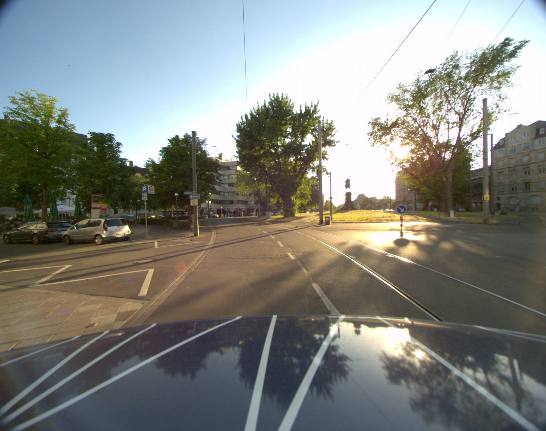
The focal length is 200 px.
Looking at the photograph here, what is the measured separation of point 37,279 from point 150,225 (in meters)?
23.3

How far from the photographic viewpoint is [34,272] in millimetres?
6618

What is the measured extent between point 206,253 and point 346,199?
199 ft

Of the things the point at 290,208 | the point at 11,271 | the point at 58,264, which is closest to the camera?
the point at 11,271

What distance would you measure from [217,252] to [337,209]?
187 ft

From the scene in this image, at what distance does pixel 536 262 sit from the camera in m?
5.36

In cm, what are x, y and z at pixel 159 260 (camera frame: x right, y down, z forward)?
(-435, 174, 780)

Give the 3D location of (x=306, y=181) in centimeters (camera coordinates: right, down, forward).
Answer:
(713, -698, 4168)

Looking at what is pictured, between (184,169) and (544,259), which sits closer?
(544,259)

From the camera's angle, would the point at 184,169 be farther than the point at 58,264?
Yes

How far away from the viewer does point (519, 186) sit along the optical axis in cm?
5840

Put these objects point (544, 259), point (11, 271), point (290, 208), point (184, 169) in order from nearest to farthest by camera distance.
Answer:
point (544, 259), point (11, 271), point (184, 169), point (290, 208)

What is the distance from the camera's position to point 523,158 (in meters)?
57.6

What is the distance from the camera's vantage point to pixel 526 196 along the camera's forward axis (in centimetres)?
5721

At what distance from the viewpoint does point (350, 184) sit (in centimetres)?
6408

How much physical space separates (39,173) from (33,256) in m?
11.8

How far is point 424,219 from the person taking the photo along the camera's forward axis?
2451 centimetres

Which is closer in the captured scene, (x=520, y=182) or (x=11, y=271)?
(x=11, y=271)

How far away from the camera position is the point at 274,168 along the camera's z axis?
1327 inches

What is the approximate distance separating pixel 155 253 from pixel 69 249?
5.69 m

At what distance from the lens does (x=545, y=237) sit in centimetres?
979

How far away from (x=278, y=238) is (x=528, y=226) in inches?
753

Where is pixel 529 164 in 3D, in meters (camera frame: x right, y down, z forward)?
(72.85, -14.54, 56.08)
